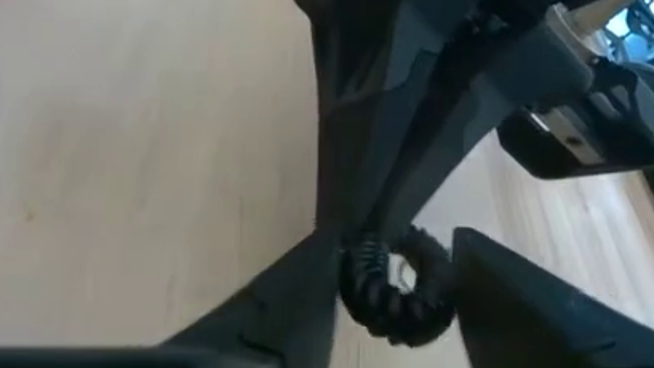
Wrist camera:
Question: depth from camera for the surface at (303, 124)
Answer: 21.1 cm.

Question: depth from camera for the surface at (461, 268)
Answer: 10.5 cm.

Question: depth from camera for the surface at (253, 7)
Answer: 23.1 cm.

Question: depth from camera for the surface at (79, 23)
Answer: 16.8 cm.

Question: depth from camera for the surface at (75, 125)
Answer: 15.0 cm.

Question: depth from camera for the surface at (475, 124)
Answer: 13.3 cm.

